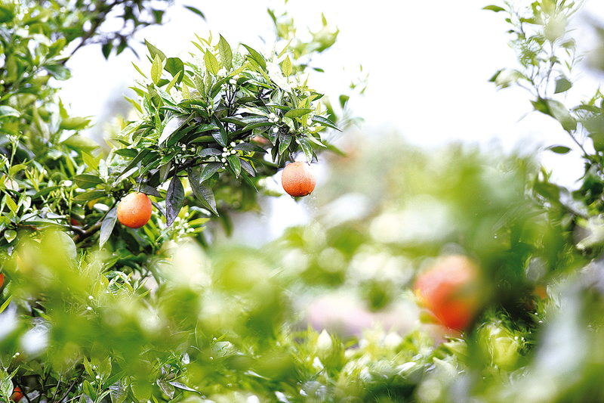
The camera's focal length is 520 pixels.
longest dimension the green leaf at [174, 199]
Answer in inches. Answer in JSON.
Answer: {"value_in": 4.5}
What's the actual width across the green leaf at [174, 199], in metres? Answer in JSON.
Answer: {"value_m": 0.039}
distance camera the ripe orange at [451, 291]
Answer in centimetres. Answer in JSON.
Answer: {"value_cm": 48.9}
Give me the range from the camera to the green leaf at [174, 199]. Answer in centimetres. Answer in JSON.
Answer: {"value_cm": 110.3}
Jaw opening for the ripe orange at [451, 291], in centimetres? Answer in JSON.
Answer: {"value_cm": 6.9}
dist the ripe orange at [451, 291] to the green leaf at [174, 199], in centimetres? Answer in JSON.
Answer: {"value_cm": 74.6}
